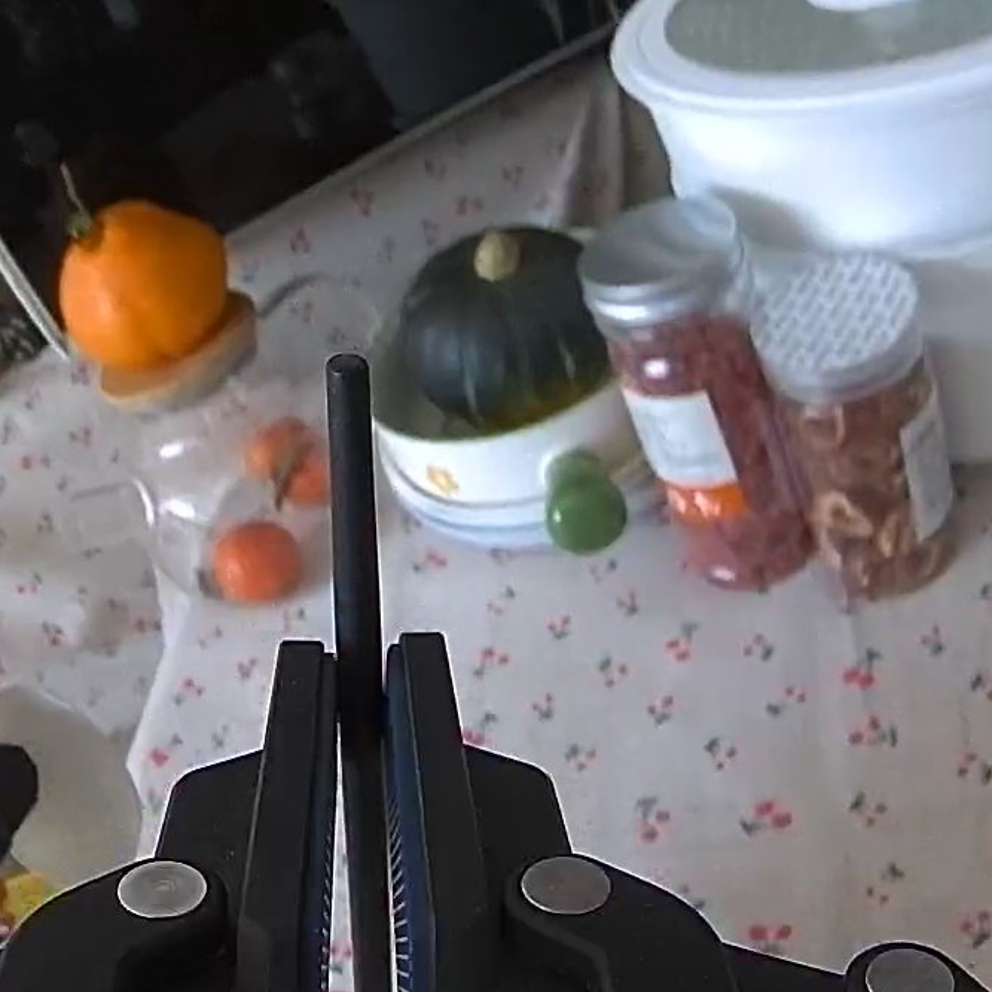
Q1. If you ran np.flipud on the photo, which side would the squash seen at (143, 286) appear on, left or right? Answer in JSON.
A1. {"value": "left"}

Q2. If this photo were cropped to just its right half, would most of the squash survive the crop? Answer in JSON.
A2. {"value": "no"}

